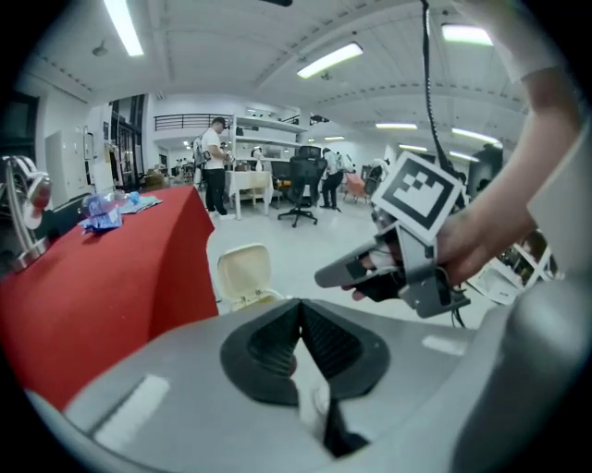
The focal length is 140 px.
1. Which would the camera see as farther away: the point at (239, 179) or the point at (238, 252)?
The point at (239, 179)
2. What's the camera depth reading for the point at (302, 224)?
2.31 m
3. depth from camera for the point at (368, 264)
0.14 m
4. What is the distance between the camera and the point at (238, 120)?
2.31 m
5. Camera-to-point at (293, 185) range?
2.01 m
6. How far does the point at (344, 218) lie from the point of view of this shot?
2.77 m
7. Distance between the point at (344, 218) and the point at (238, 252) please
2.61 m
